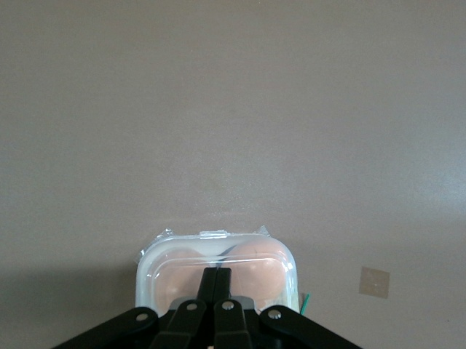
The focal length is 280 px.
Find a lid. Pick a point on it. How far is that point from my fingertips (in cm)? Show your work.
Where the fingertips would meet: pixel (217, 284), depth ≈ 16.4 cm
Lid: pixel (173, 262), depth ≈ 18.1 cm
Forward = object depth - fingertip depth = 18.1 - 16.4 = 1.7 cm
Right of the fingertips ≈ -2.9 cm
Down from the fingertips ≈ -0.8 cm
Distance = √(forward² + right² + down²) = √(1.7² + (-2.9)² + (-0.8)²) = 3.5 cm
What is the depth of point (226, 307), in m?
0.116
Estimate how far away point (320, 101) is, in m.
0.271
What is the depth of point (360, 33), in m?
0.295
